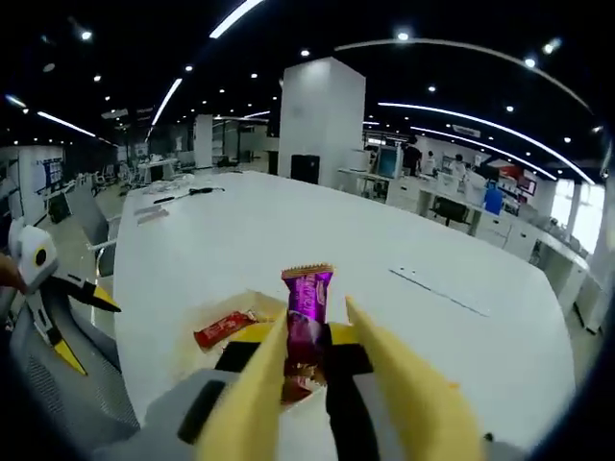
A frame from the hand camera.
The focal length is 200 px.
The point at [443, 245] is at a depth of 60 cm.
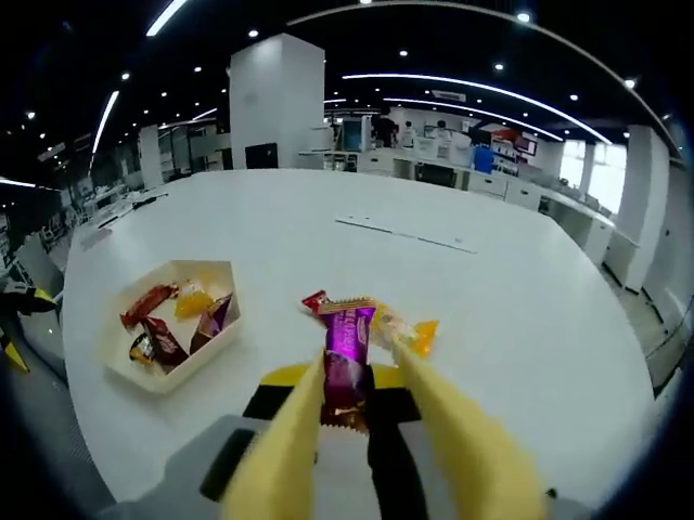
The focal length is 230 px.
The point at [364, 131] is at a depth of 200 cm.
